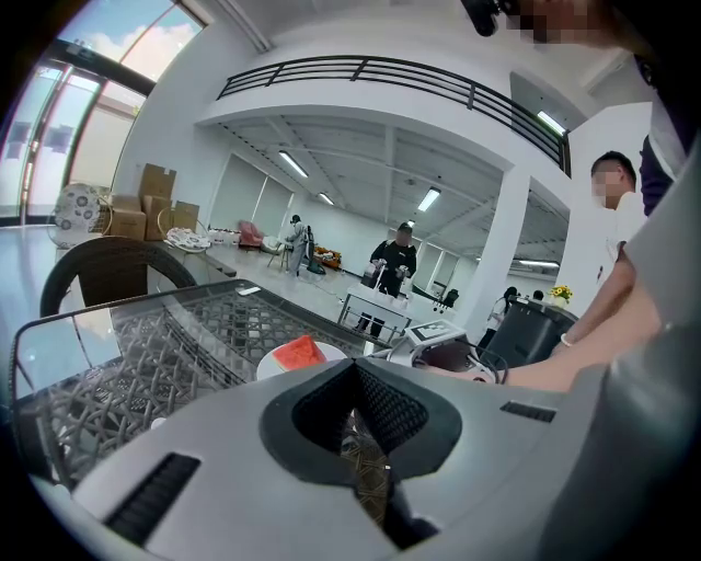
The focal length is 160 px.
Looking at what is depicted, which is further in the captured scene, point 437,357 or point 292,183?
point 292,183

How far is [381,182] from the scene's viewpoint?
3.317 meters

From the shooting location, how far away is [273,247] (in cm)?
459.7

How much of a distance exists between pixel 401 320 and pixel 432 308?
2.935 m

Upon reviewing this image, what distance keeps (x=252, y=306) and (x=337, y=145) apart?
3.120 metres

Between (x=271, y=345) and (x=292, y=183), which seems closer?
(x=271, y=345)

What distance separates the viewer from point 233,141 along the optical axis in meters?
2.558

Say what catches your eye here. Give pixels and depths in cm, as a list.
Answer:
- slice [298, 354]: 23.2 cm

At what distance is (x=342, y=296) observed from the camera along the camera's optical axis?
357.2 cm

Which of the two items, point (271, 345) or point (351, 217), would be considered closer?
point (271, 345)

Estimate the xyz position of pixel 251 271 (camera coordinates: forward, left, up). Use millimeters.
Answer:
(2915, 1957, 139)

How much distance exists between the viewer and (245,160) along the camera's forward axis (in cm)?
310.9

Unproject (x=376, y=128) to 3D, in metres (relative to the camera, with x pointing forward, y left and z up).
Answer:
(1.706, -0.309, 1.950)

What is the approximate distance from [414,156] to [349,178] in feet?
6.614

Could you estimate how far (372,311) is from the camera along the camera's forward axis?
1.527 meters

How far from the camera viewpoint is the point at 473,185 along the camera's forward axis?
79.25 inches

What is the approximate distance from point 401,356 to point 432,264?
5.058 meters

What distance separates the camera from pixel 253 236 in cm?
418.7
